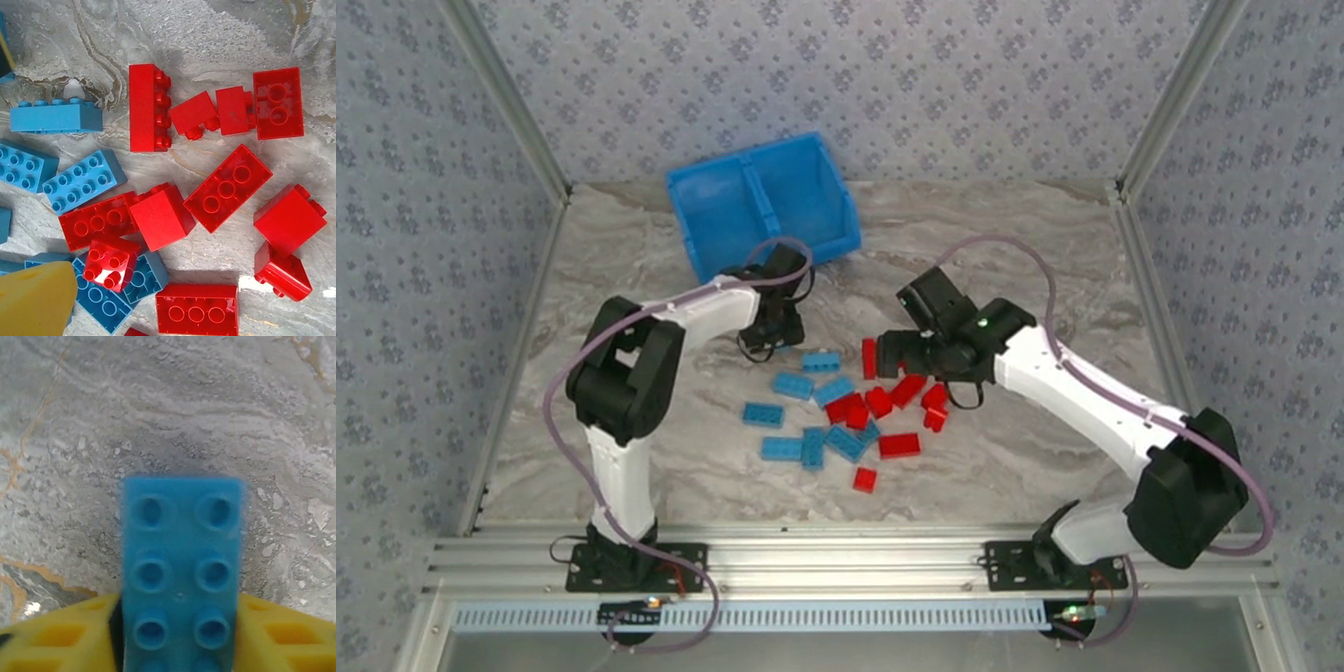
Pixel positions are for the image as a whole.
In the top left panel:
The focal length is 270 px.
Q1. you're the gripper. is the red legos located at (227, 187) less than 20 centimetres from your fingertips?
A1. Yes

